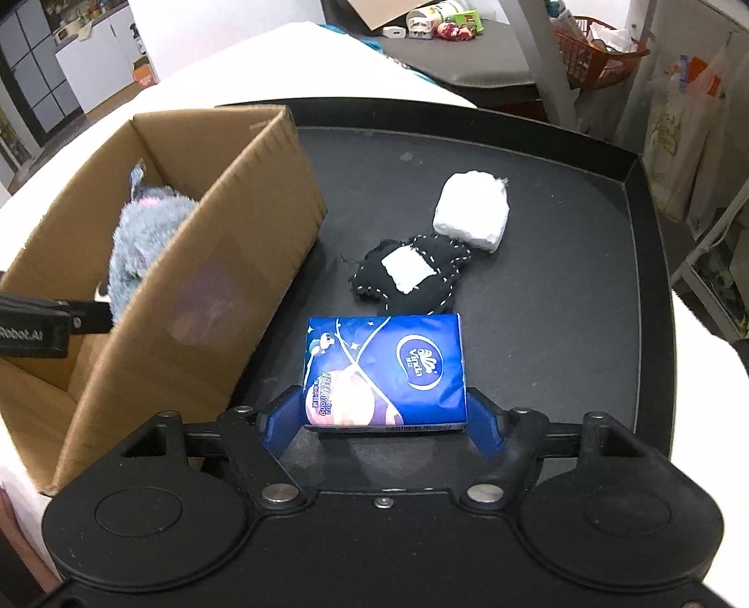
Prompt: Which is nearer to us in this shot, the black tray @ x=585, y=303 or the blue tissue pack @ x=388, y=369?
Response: blue tissue pack

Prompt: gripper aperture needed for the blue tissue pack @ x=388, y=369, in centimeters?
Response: 6.2

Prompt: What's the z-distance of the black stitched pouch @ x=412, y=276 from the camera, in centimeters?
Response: 18.5

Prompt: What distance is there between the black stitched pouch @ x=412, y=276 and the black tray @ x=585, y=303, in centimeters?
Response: 10.9

